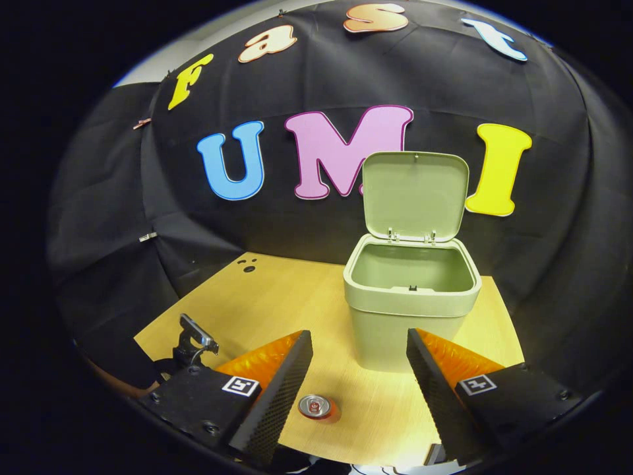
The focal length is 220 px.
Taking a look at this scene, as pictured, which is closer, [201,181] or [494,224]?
[494,224]

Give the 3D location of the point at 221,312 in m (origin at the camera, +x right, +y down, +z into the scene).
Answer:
(-0.345, 0.286, 0.656)

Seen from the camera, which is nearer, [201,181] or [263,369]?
[263,369]

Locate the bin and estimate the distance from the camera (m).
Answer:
(411,311), 0.250 m

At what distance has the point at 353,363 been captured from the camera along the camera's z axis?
0.415 m

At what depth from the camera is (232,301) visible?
71.5cm

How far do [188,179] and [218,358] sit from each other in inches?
32.22

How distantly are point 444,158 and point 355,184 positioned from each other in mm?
315

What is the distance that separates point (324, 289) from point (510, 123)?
83.5 cm

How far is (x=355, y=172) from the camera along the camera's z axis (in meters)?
0.568

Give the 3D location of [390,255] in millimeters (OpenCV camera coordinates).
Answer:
(163, 46, 456)

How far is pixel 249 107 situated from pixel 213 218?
1.895ft

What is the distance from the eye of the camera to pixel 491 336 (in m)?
0.364

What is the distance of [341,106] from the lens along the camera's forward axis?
1.550ft

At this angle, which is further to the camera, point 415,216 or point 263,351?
point 415,216

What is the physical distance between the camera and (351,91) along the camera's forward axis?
43.8 centimetres

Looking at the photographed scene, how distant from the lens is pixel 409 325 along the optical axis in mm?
264

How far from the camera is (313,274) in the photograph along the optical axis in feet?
2.723
